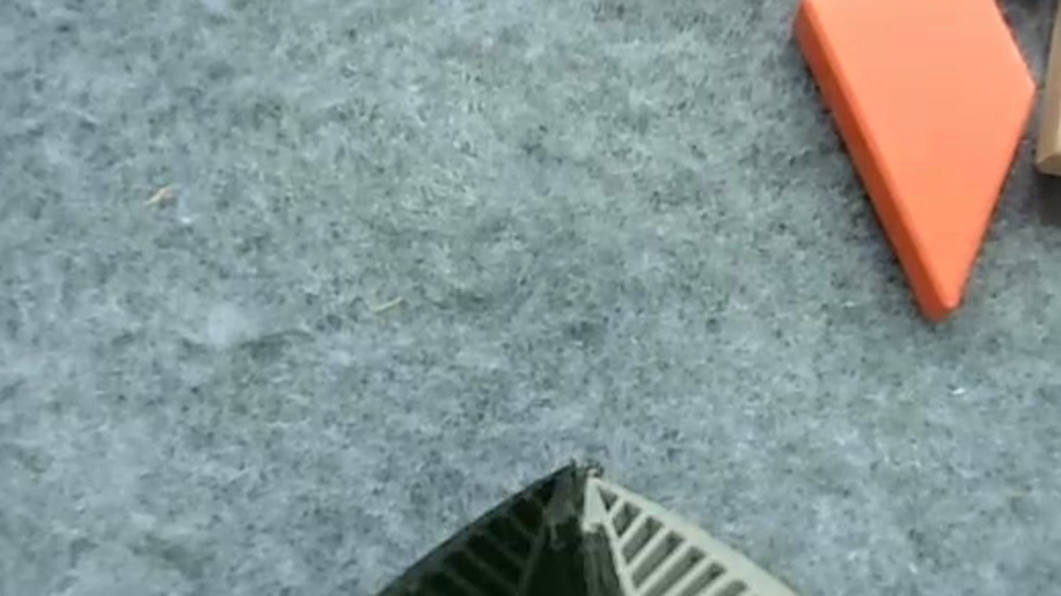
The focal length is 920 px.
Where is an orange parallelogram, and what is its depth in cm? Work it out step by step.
Location: (914, 72)
Opposite edges: (834, 121), (1013, 39)
Apparent span = √((1013 - 834)² + (121 - 39)²) = 197 px
Real span ≈ 2.6 cm
Distance from the camera = focal length · real span / apparent span = 920 · 2.6 / 197 = 12.1 cm
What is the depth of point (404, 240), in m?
0.138
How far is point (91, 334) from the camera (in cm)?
14.3
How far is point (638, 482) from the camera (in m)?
0.132
